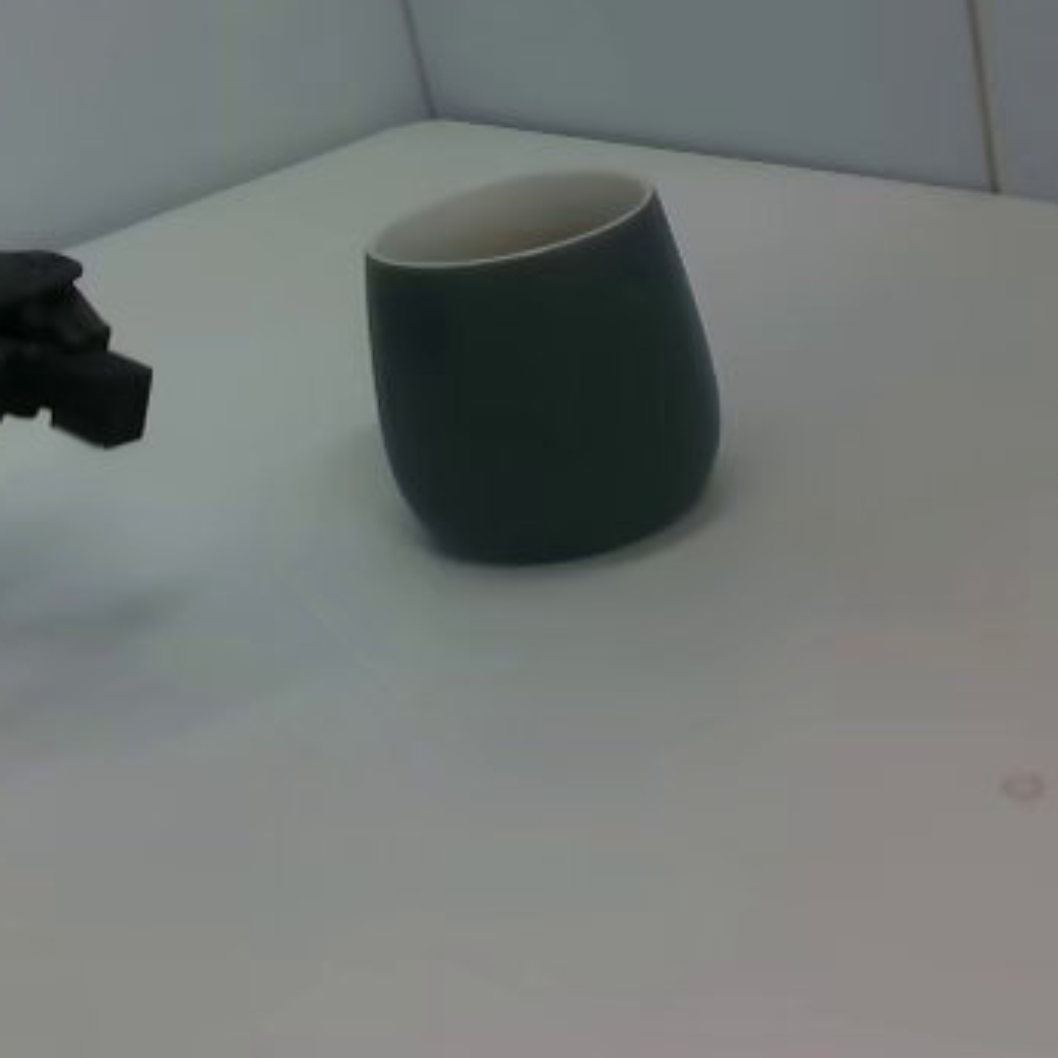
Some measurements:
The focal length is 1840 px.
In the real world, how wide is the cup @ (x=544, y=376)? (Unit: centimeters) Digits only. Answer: 9.0
